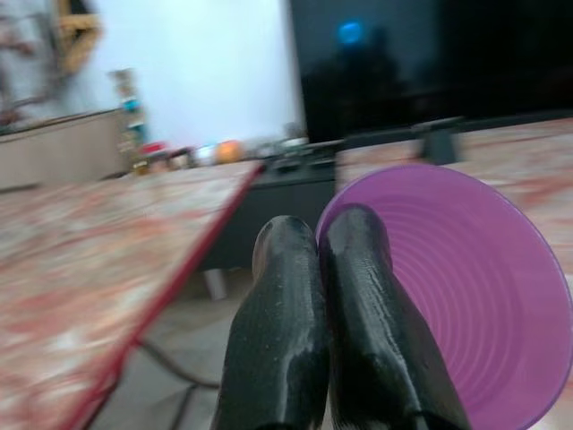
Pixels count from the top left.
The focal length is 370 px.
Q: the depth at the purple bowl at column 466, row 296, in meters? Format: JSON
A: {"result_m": 0.128}
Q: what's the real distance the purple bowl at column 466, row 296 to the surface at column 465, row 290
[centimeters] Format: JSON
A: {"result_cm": 0.2}
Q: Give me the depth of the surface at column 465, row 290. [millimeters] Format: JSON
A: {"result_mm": 128}
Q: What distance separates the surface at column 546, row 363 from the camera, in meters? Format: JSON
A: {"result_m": 0.098}
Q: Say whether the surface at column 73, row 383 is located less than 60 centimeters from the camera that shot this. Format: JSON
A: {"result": true}
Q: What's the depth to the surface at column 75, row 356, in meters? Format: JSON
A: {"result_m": 0.377}
